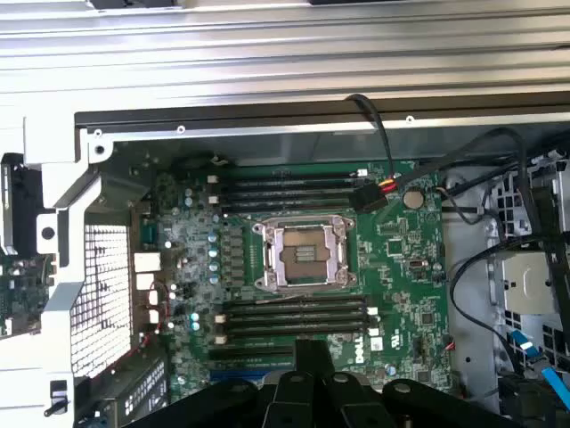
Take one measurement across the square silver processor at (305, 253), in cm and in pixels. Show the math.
Actual size ≈ 8.3 cm
Endpoints: (264, 255), (346, 253)
Size in the image = √((346 - 264)² + (255 - 253)²) = 82 px
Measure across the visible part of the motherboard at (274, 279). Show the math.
Actual size ≈ 28.5 cm
Endpoints: (164, 284), (445, 273)
Size in the image = √((445 - 164)² + (284 - 273)²) = 281 px
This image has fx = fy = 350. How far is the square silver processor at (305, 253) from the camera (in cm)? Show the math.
Depth = focal length × actual size / size in the image = 350 × 8.3 / 82 = 35.4 cm
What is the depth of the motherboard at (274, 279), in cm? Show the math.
Depth = focal length × actual size / size in the image = 350 × 28.5 / 281 = 35.5 cm
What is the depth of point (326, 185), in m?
0.357
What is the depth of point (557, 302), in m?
0.269
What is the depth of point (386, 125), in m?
0.210
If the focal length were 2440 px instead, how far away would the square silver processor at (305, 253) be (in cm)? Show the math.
Depth = focal length × actual size / size in the image = 2440 × 8.3 / 82 = 247.0 cm
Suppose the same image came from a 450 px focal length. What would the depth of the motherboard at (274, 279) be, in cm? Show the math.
Depth = focal length × actual size / size in the image = 450 × 28.5 / 281 = 45.6 cm
